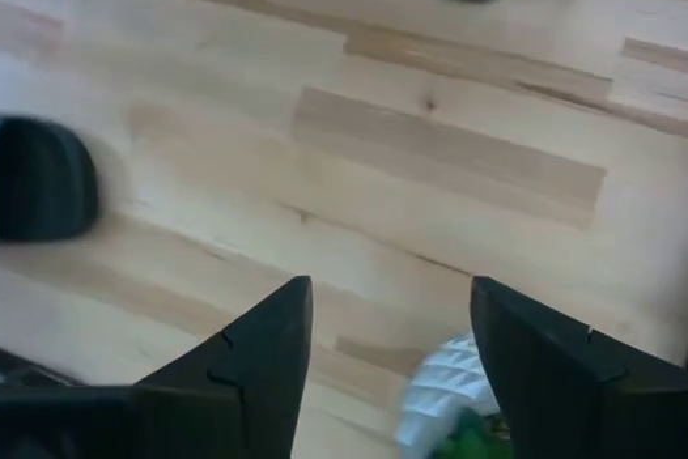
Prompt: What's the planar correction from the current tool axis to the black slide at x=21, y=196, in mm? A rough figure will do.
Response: Left 268 mm and down 36 mm.

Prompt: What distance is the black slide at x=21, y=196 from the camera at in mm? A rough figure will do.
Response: ~317 mm.

